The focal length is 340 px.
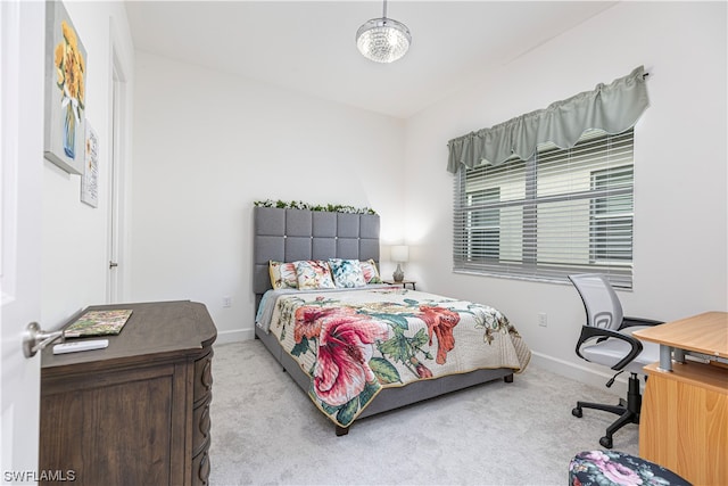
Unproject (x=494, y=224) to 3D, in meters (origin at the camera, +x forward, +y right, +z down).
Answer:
(3.58, 1.39, -0.19)

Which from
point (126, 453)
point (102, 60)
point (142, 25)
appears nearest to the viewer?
point (126, 453)

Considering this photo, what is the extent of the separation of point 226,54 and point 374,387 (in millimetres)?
3338

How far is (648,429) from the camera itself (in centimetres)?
144

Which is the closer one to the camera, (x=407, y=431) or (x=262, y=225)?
(x=407, y=431)

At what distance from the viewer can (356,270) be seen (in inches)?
152

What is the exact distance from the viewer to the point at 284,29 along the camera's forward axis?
9.53 ft

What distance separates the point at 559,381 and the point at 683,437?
1.50 m

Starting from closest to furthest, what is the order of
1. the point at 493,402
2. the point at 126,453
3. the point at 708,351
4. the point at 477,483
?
the point at 126,453 < the point at 708,351 < the point at 477,483 < the point at 493,402

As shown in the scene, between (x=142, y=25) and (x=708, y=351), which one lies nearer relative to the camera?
(x=708, y=351)

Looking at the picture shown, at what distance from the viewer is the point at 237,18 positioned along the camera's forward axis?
2.79m

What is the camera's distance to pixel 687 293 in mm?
2189

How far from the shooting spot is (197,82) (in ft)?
11.6

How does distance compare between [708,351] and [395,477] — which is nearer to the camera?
[708,351]

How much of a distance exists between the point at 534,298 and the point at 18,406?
334 cm

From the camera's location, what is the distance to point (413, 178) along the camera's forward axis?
15.5 feet

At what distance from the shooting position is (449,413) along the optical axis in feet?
7.23

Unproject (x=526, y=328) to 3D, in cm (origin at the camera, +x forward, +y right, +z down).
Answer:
(318, 153, 81)

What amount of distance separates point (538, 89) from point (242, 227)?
329cm

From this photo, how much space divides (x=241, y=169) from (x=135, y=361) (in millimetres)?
3137

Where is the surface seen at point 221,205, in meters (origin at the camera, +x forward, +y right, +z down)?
(3.65, -1.55, -0.41)

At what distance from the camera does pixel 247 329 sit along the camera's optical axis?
148 inches

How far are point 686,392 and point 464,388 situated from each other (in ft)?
4.66
